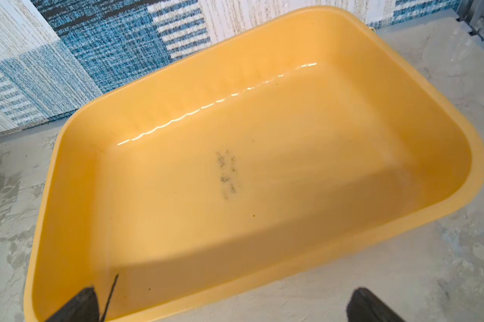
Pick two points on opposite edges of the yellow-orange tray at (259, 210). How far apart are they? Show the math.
True size ≈ 35.8 cm
Opposite edges: (32, 248), (434, 87)
Size in the image = √((434 - 32)² + (248 - 87)²) = 433 px
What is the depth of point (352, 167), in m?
0.26
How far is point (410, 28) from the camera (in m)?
0.34
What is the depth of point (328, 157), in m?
0.27
